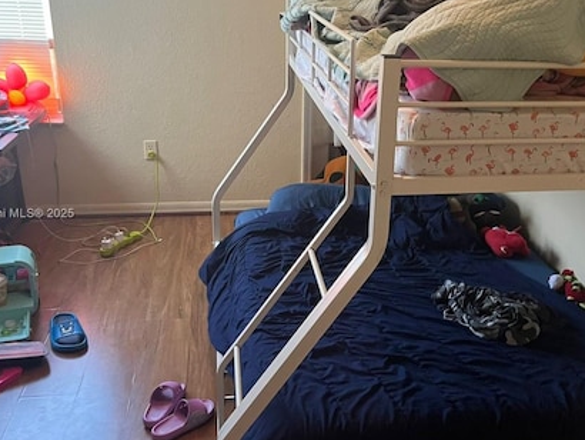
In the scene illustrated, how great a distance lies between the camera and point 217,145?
12.5 ft

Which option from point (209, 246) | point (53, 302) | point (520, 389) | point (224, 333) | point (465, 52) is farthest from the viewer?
point (209, 246)

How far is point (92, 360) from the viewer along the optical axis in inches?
100.0

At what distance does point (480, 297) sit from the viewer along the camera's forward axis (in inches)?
85.9

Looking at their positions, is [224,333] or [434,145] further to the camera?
[224,333]

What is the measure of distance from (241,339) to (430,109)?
1.00 m

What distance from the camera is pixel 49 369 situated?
8.19 ft

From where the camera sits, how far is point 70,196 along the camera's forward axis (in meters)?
3.86

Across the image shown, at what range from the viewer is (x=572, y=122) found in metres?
1.45

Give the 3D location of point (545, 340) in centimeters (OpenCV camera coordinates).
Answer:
(75, 36, 201)

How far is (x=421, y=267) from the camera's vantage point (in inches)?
99.6

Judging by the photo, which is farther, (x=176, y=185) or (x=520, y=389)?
(x=176, y=185)

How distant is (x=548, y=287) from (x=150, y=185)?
230 centimetres

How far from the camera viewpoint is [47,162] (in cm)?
379

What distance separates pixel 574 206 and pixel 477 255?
16.3 inches

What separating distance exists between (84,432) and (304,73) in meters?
1.37

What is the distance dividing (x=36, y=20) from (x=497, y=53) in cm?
293

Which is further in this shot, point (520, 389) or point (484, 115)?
point (520, 389)

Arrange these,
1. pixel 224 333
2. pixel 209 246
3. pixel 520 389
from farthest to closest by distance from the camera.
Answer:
pixel 209 246 → pixel 224 333 → pixel 520 389

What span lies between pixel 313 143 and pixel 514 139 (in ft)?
7.69

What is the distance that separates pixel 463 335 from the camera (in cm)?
206

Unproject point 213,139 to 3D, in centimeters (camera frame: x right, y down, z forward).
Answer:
(-43, -44, 381)

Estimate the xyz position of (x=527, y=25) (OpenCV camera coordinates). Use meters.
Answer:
(0.46, -0.38, 1.32)
